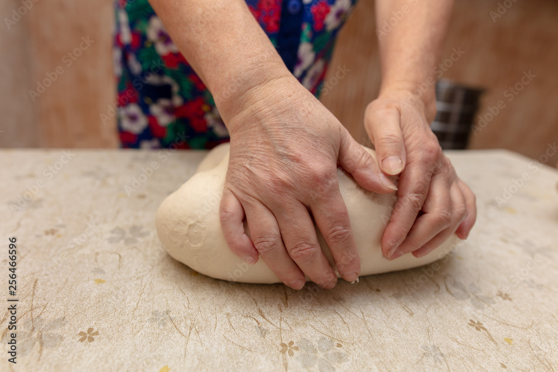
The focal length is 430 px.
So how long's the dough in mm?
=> 280
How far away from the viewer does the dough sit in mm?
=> 395
